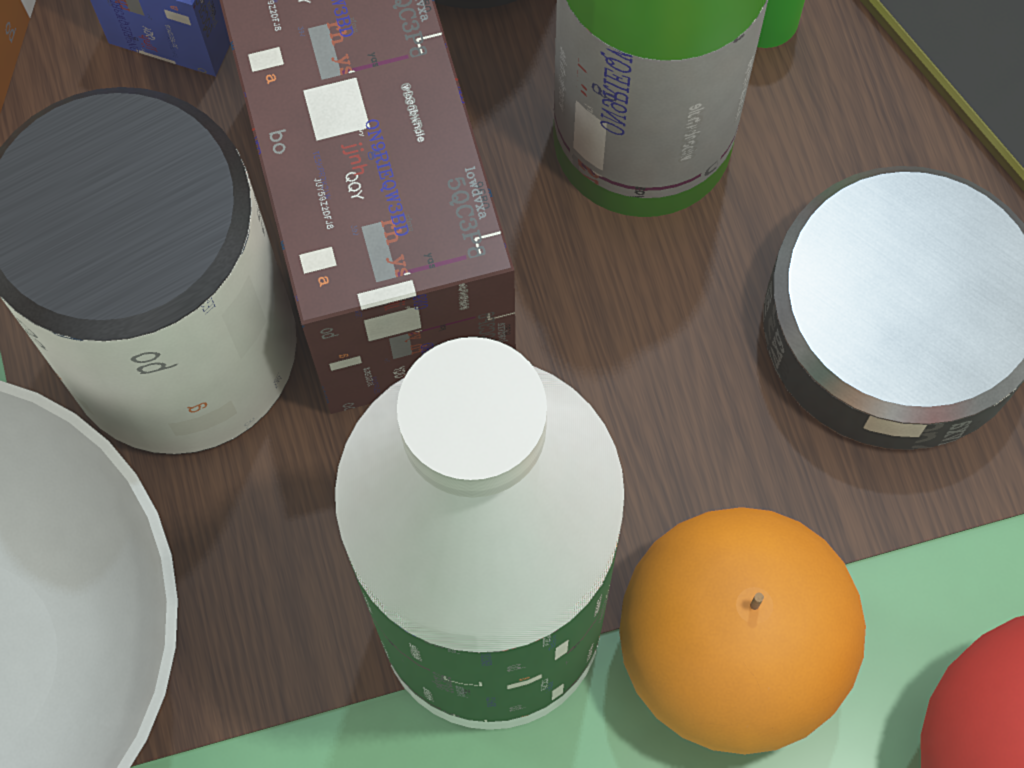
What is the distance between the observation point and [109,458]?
52.2 centimetres

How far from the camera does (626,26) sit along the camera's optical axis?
1.611 feet

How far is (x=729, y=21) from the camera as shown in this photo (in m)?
0.492

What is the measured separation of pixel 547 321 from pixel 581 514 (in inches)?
7.56

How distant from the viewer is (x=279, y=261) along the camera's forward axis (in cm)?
59.7

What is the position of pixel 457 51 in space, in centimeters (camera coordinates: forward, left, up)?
(62.2, 1.9, 11.3)

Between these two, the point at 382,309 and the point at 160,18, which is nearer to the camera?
the point at 382,309

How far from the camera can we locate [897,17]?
0.616 m

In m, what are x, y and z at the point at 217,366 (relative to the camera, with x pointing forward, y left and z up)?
(0.518, 0.084, 0.005)

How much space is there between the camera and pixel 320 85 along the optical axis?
528 millimetres

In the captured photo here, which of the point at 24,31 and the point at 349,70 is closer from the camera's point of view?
the point at 349,70

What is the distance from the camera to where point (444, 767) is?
1.787ft

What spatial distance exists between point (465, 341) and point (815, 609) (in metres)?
0.171

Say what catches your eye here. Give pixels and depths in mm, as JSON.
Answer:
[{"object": "box", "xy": [372, 185], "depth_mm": 518}]

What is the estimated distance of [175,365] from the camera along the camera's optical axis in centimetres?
50.2

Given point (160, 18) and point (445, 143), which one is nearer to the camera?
point (445, 143)

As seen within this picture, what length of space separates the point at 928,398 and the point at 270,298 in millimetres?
197

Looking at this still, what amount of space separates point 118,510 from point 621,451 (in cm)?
15.6
